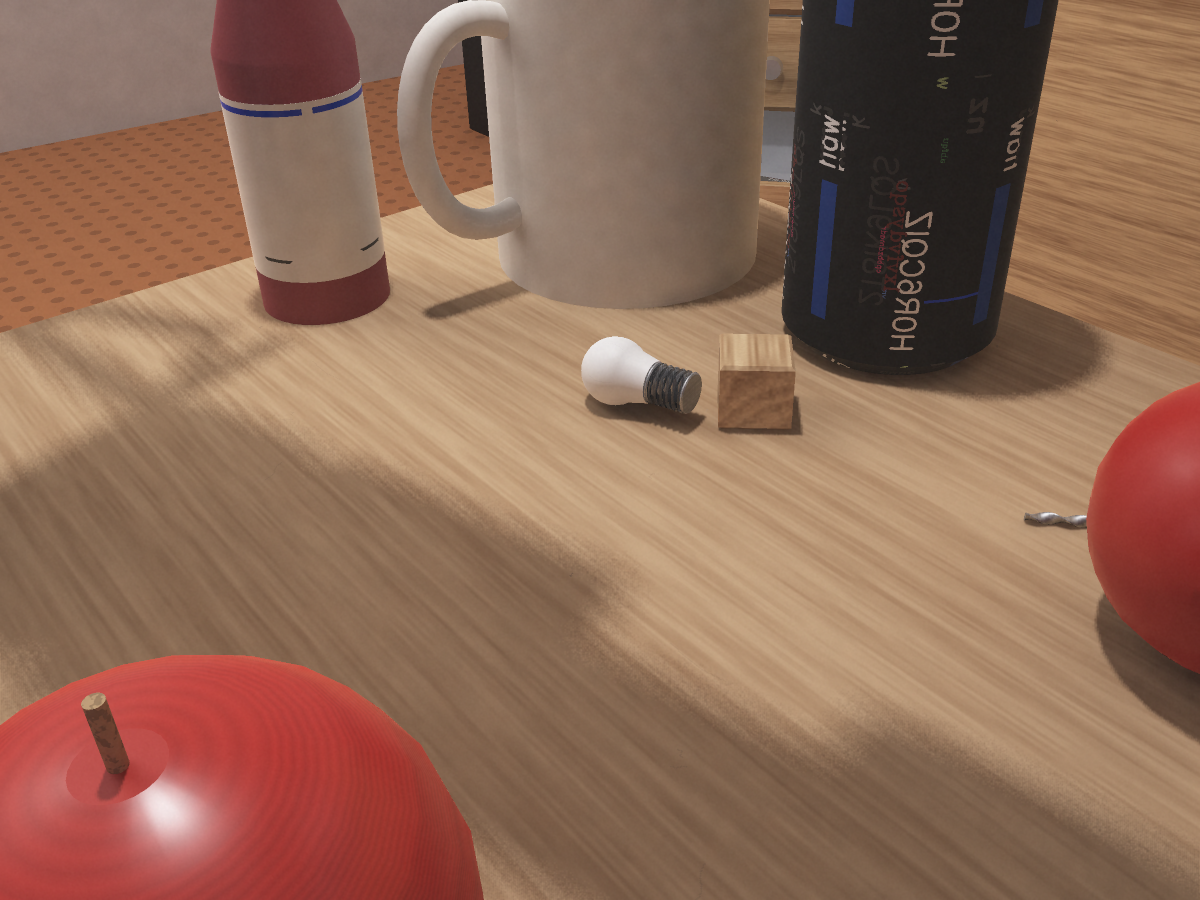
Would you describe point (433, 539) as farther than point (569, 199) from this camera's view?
No

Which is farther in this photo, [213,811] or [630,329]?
[630,329]

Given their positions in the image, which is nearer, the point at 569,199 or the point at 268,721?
the point at 268,721

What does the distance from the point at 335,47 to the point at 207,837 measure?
26.5cm

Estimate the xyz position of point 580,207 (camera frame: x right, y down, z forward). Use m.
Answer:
(-0.006, -0.075, 0.358)

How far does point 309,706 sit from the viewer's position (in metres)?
0.143

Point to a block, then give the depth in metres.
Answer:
(755, 381), 0.304 metres

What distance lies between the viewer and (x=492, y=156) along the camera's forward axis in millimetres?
382

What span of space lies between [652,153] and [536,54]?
0.045 metres

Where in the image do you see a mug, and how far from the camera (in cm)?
[605, 142], 34.5 cm

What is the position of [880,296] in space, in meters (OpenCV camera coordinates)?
(0.077, -0.042, 0.316)

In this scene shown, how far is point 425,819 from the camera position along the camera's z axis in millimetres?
141

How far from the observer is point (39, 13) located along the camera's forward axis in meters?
2.357

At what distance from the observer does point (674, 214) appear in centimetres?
35.9

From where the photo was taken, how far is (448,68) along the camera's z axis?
2.881 meters

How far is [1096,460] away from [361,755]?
22.4 cm

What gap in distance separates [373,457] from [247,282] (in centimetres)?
12.7

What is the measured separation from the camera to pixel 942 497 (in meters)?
0.285

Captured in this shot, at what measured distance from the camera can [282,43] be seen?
32.4cm
